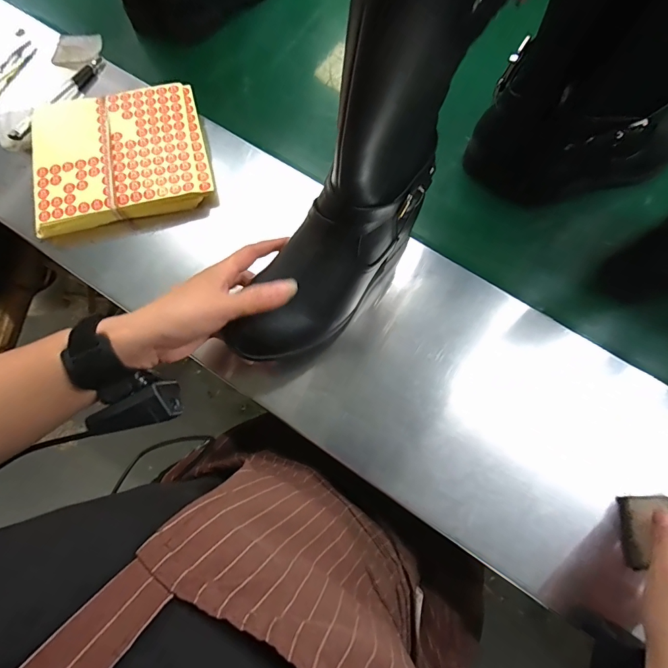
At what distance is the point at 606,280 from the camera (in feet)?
1.508

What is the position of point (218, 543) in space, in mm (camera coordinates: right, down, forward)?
(-60, 109, 204)

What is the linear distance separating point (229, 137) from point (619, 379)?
2.686 feet

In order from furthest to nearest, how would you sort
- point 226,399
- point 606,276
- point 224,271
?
point 226,399, point 606,276, point 224,271

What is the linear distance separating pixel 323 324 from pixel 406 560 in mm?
254

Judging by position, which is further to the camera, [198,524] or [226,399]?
[226,399]

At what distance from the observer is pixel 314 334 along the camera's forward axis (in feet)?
1.216

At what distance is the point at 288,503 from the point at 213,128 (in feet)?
2.305

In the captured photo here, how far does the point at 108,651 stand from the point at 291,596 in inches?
3.45

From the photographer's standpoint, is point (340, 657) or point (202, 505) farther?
point (202, 505)

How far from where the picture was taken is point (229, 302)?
30.7 centimetres

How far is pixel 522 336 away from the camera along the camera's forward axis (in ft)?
2.430

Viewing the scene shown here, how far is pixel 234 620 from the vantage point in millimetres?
170

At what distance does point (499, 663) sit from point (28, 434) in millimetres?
1120

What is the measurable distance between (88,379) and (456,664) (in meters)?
0.481

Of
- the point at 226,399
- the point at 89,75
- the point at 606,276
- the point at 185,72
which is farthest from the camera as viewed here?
the point at 226,399

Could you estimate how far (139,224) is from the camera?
0.458m

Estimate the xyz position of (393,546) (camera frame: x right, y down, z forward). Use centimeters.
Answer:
(6.0, 21.4, 39.6)

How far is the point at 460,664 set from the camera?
438 millimetres

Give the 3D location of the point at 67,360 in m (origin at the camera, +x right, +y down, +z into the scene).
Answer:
(-0.195, 0.020, 0.288)

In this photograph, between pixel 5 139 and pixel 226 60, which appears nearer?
pixel 5 139

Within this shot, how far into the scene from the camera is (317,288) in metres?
0.348

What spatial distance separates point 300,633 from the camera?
179mm
